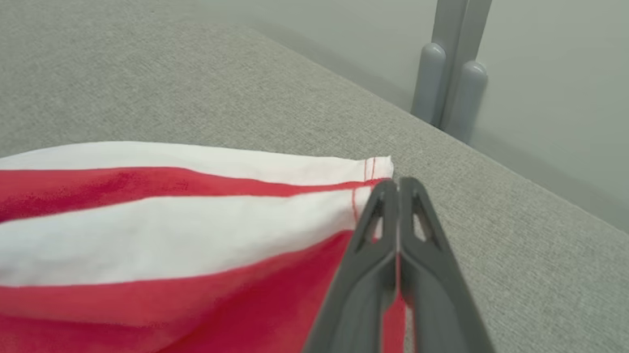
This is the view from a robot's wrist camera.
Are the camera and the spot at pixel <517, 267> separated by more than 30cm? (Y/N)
N
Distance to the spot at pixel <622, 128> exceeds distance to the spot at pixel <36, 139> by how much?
13.3cm
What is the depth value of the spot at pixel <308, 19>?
67.6cm
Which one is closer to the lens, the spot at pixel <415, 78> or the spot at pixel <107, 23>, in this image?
the spot at pixel <107, 23>
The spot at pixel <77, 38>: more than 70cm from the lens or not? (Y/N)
N
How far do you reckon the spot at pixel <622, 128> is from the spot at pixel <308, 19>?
49.8cm
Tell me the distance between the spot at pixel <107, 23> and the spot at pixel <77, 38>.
2.8cm
